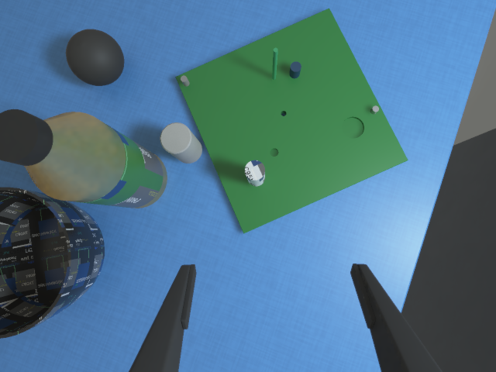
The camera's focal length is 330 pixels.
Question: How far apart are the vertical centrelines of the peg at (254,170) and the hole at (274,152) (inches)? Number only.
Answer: 1.3

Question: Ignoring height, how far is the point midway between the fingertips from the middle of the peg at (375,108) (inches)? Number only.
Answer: 7.0

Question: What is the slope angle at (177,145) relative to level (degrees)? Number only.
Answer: 0

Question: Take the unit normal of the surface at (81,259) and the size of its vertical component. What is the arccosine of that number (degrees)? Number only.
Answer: 87

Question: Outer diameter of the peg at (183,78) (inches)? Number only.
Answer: 0.3

